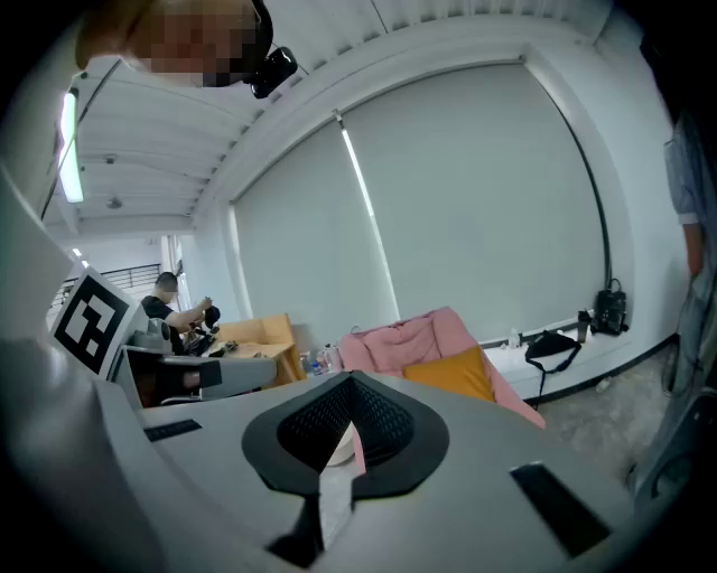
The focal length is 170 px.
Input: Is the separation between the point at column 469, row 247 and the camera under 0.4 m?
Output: no
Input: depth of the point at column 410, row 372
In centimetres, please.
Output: 69.7 cm
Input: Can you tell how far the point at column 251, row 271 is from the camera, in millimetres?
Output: 1665 mm
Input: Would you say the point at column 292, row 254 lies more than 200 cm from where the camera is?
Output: no
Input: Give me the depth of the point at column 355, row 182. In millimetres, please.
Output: 1116 mm
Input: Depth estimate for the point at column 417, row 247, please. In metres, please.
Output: 1.045 m
